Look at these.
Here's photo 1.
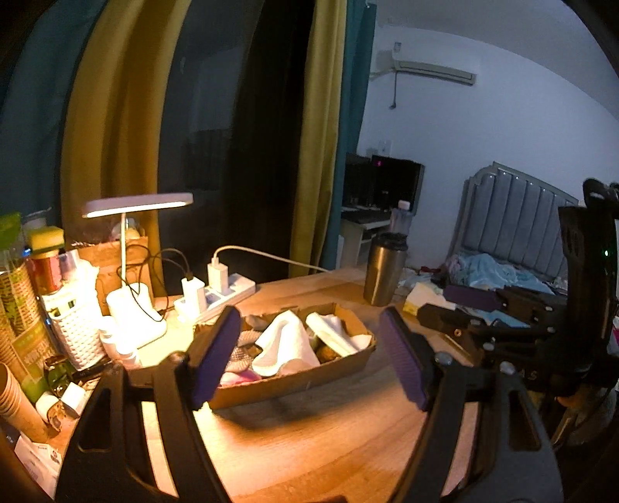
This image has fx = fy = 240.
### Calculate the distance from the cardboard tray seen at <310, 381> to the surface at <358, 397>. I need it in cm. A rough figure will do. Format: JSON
{"answer_cm": 8}

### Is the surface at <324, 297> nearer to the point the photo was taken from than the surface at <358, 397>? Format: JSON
{"answer": false}

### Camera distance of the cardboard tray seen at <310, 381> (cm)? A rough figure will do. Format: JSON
{"answer_cm": 30}

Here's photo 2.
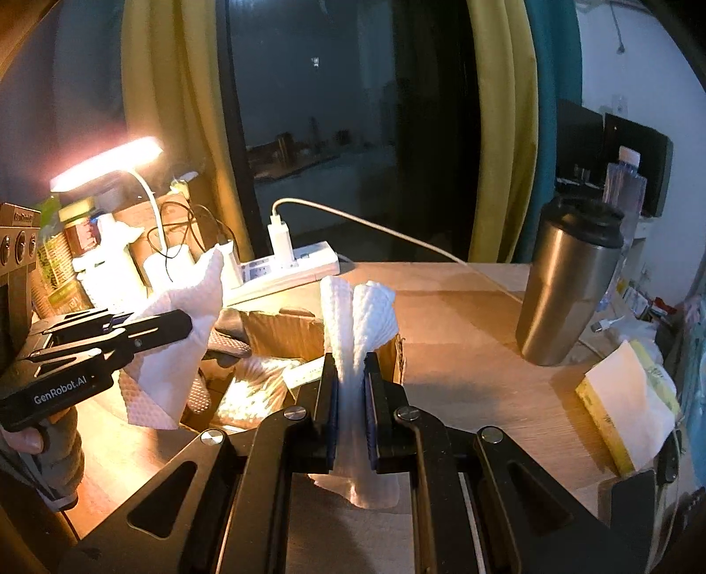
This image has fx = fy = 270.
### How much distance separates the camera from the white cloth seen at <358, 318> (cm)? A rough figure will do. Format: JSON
{"answer_cm": 12}

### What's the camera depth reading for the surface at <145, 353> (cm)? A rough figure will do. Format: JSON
{"answer_cm": 13}

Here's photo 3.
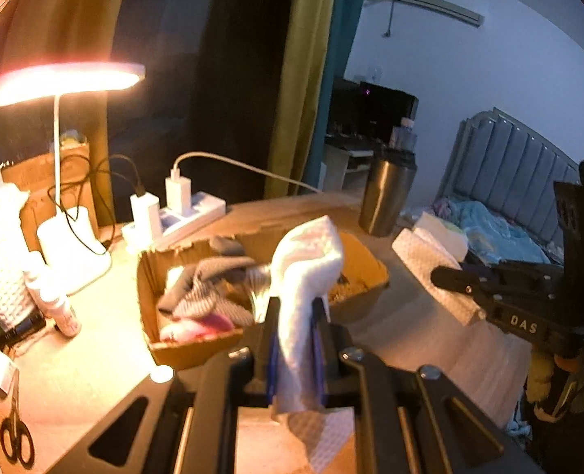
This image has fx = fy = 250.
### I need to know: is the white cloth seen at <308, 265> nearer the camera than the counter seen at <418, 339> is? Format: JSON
{"answer": true}

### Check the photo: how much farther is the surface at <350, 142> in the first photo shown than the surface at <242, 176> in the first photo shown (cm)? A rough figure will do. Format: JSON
{"answer_cm": 50}

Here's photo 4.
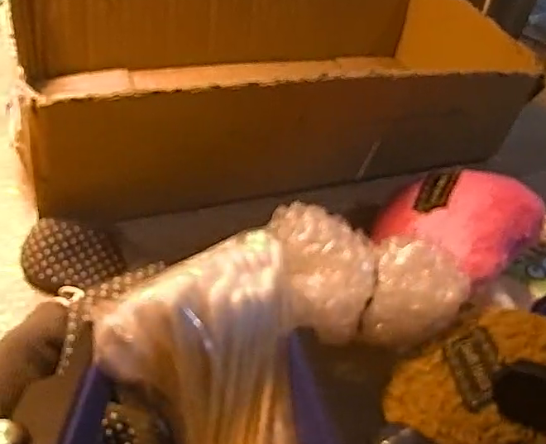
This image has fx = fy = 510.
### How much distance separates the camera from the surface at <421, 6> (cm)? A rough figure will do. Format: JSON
{"answer_cm": 32}

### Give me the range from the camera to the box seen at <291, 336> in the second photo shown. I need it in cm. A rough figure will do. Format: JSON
{"answer_cm": 25}

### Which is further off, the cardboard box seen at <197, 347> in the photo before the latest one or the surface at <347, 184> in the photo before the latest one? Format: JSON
{"answer": "surface at <347, 184> in the photo before the latest one"}

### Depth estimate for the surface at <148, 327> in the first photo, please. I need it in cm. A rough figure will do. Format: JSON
{"answer_cm": 36}

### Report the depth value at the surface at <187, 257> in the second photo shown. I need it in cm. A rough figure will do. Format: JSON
{"answer_cm": 39}

